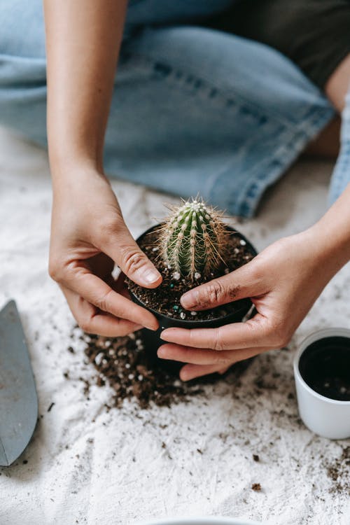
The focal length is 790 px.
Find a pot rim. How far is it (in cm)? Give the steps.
Location: (200, 320)
Edges: (143, 305), (256, 255)
Span in pixels = √((256 - 143)² + (305 - 255)²) = 124 px
Physical span ≈ 8.6 cm
Distance = focal length · physical span / span in pixels = 790 · 8.6 / 124 = 54.8 cm
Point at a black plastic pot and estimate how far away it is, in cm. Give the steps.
Location: (173, 323)
Edges: (146, 351), (257, 254)
Span in pixels = √((257 - 146)² + (351 - 254)²) = 147 px
Physical span ≈ 10.5 cm
Distance = focal length · physical span / span in pixels = 790 · 10.5 / 147 = 56.4 cm
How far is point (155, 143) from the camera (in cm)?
76.8
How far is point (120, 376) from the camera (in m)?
0.636
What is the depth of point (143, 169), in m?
0.785
